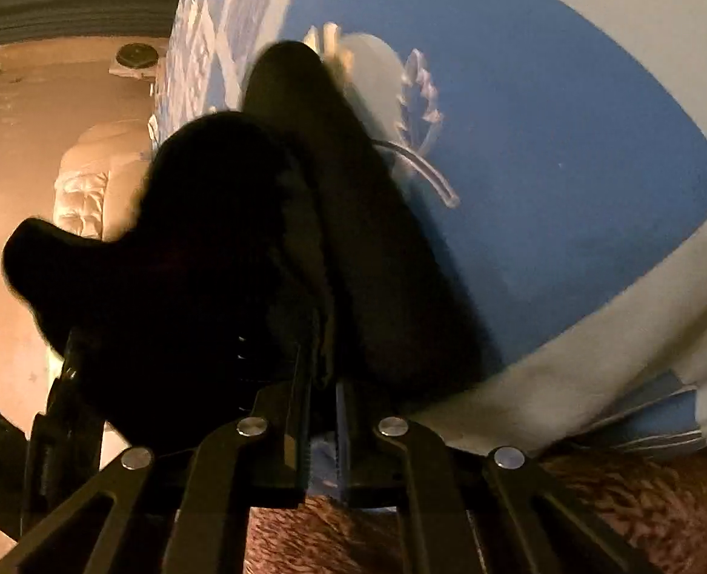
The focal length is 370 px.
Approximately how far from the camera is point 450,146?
0.371ft

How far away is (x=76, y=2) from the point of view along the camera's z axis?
144.4 centimetres

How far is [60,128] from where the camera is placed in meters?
1.672

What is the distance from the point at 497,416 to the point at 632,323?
0.180 feet

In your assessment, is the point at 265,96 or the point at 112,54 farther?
the point at 112,54

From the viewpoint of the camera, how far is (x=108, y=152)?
151.1cm

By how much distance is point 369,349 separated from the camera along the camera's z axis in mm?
123

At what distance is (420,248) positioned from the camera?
0.398ft

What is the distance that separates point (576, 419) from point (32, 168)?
98.53 inches

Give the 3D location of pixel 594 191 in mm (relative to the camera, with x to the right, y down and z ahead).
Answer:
(59, -22, 76)

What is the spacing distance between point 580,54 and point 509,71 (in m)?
0.024

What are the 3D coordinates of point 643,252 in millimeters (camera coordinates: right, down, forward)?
(67, -6, 67)

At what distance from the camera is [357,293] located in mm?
128

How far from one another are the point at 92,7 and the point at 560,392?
3045 mm

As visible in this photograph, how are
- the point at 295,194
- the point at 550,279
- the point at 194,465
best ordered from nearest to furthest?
the point at 194,465 < the point at 550,279 < the point at 295,194

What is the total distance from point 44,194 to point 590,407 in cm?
230.4

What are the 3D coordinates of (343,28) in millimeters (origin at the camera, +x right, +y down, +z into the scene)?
(-3, -127, 152)

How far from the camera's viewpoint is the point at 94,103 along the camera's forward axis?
5.983 feet

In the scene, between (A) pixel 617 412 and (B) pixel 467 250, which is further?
(B) pixel 467 250

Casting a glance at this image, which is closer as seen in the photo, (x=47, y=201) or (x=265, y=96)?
(x=265, y=96)

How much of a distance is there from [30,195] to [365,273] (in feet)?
7.447

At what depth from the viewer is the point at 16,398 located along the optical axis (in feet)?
3.517

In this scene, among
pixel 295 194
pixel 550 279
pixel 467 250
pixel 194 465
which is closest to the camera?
pixel 194 465
